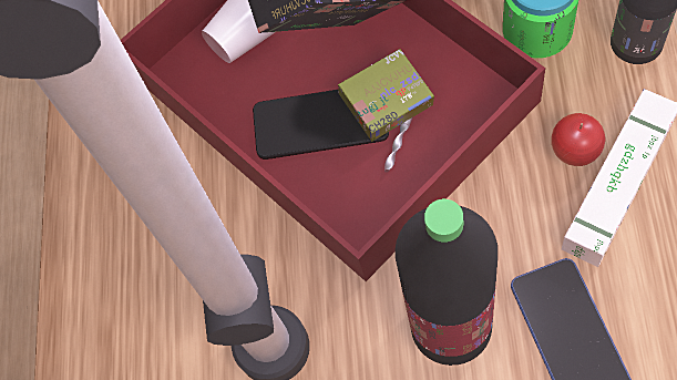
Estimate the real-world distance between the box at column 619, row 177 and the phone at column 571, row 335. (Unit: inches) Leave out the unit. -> 7.1
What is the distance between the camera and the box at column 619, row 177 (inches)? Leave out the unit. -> 39.6
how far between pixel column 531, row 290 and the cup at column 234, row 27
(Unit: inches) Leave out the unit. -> 18.2
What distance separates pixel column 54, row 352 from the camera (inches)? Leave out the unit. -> 41.4
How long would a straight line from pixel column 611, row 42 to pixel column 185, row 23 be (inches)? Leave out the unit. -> 20.5
